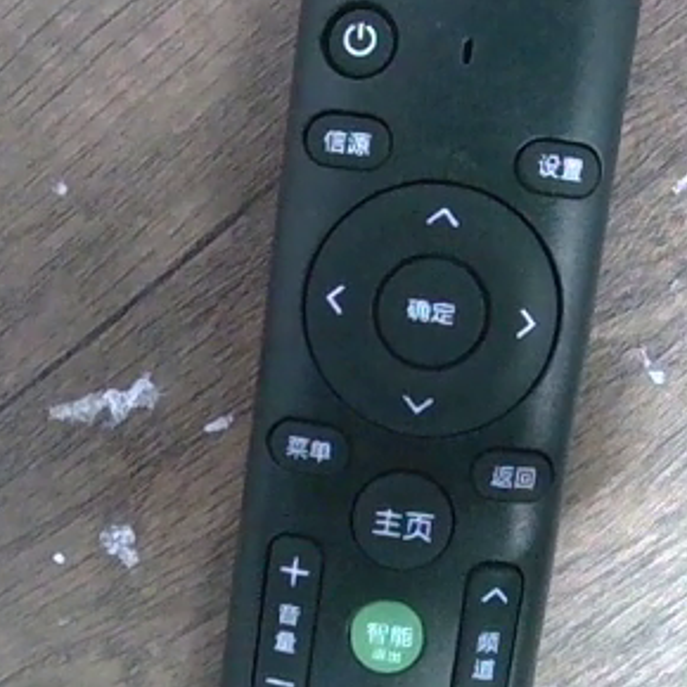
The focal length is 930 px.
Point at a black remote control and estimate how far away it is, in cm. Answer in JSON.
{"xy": [458, 88], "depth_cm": 10.5}
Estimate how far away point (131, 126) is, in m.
0.120
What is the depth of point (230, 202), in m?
0.121
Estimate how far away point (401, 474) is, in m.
0.109
